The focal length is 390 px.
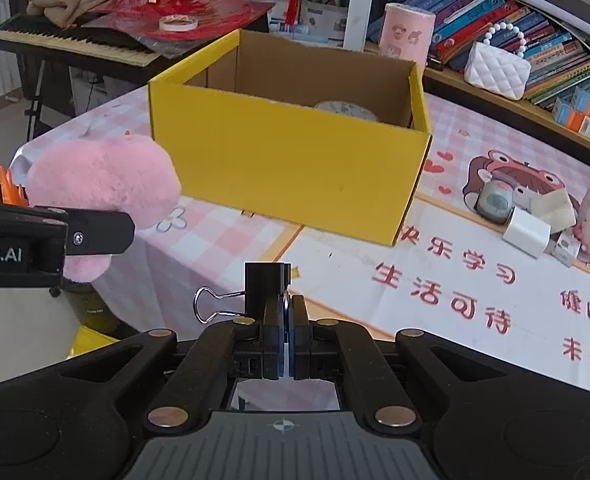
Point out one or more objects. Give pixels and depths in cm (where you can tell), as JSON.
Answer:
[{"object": "box", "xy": [290, 174], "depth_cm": 32.4}, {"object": "white charger", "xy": [526, 233], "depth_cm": 36.2}, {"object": "pink checked tablecloth", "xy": [450, 158], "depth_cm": 50.1}, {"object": "small round gadget", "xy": [494, 200], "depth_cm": 38.8}, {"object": "black binder clip", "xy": [267, 288]}, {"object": "keyboard", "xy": [72, 41], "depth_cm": 70.8}]

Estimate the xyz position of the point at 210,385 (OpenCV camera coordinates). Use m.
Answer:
(-0.015, 0.027, 0.067)

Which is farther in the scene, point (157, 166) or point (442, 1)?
point (442, 1)

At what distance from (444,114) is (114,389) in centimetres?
67.1

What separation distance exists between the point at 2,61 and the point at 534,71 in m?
2.811

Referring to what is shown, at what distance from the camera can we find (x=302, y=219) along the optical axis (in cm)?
35.5

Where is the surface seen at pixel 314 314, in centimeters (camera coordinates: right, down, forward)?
(1.5, 5.7, 29.2)

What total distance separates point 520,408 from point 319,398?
0.270m

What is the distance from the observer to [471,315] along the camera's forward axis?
1.001 ft

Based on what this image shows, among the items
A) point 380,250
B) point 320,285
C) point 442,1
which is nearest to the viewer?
point 320,285

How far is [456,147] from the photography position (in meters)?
0.528

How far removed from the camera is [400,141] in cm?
28.2

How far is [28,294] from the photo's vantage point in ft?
3.495

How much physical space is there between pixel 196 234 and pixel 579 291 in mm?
405

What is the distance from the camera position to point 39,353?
926 mm

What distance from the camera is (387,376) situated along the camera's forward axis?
7.0 centimetres

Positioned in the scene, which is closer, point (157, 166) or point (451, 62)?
point (157, 166)

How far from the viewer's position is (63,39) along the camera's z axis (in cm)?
72.6
